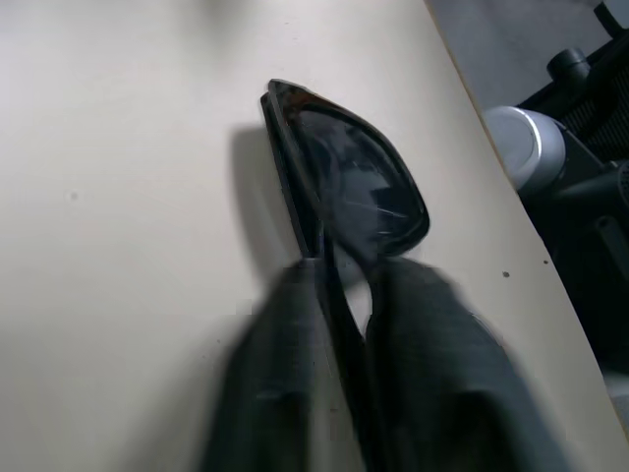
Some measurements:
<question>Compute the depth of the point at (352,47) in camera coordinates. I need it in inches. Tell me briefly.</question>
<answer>The depth is 6.3 in.</answer>
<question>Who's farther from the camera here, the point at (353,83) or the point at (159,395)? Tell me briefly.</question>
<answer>The point at (353,83), it's more distant.</answer>
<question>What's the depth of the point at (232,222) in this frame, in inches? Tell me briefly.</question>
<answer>Maybe 4.6 in.</answer>
